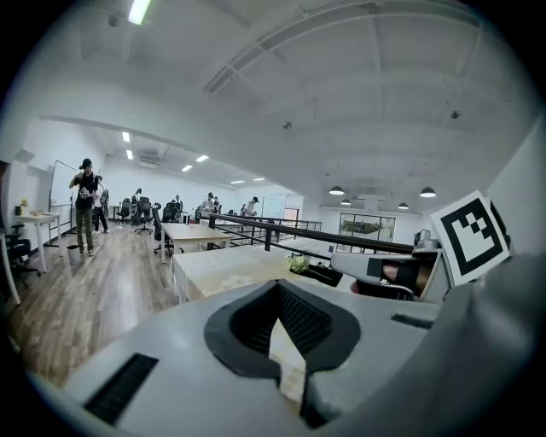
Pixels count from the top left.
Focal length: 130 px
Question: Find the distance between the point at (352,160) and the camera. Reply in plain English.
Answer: The distance between the lens and the point at (352,160) is 13.6 feet.

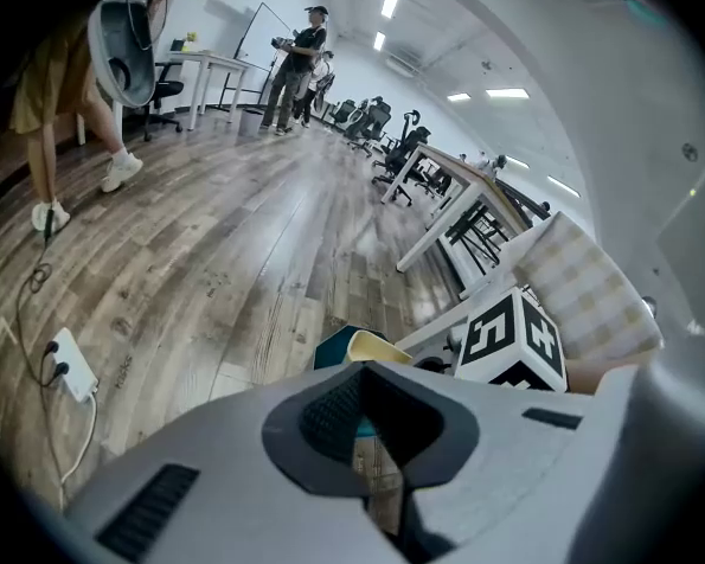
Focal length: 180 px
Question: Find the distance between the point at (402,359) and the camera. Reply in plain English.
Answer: The distance between the lens and the point at (402,359) is 1.0 feet.

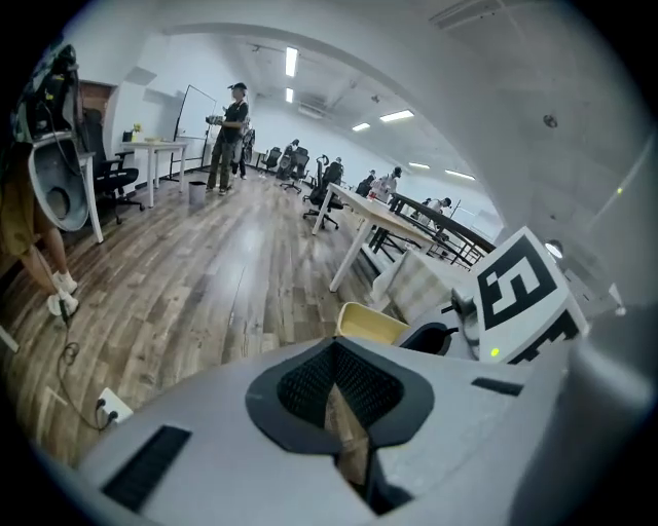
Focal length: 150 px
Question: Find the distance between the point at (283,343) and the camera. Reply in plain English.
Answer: The distance between the lens and the point at (283,343) is 2.7 feet.

